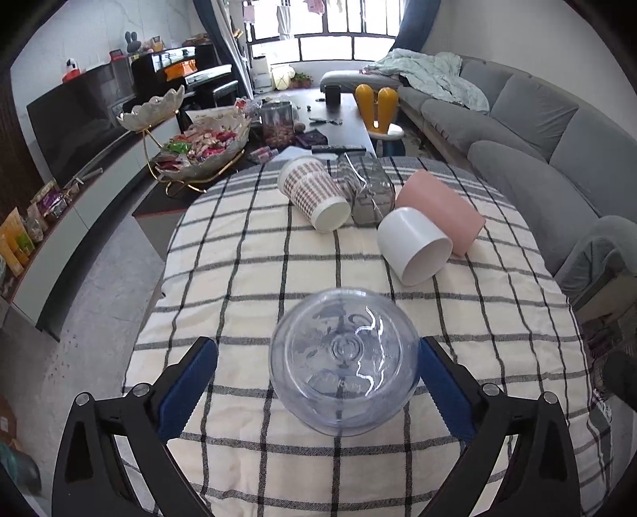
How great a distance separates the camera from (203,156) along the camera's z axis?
52.1 cm

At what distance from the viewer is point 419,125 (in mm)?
1458

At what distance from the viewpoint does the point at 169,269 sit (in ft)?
0.933

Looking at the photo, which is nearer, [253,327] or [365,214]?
[253,327]

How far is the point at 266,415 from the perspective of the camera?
0.177 m

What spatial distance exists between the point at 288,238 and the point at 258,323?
11.9 centimetres

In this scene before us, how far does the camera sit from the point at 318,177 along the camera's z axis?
28.7 centimetres

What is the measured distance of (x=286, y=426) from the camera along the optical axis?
17.1 centimetres

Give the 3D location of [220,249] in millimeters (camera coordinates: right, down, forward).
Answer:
(-123, -27, 299)

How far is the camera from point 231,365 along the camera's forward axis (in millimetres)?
207

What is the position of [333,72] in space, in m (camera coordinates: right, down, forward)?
(0.179, -2.069, 1.947)

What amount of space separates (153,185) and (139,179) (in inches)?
5.37

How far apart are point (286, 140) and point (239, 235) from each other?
498 mm

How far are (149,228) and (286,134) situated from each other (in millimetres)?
498

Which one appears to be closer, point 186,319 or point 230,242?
point 186,319

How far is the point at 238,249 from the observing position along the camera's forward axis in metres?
0.295

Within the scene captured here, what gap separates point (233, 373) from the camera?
0.662 feet

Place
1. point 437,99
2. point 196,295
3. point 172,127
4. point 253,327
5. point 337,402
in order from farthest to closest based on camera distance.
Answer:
point 172,127, point 437,99, point 196,295, point 253,327, point 337,402

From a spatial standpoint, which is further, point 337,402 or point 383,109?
point 383,109

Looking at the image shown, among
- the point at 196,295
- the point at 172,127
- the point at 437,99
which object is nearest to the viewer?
the point at 196,295

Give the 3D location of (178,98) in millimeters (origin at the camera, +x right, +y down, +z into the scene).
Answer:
(-333, -419, 414)

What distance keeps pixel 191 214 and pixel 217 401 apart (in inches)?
11.49

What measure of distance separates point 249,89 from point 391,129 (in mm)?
2466
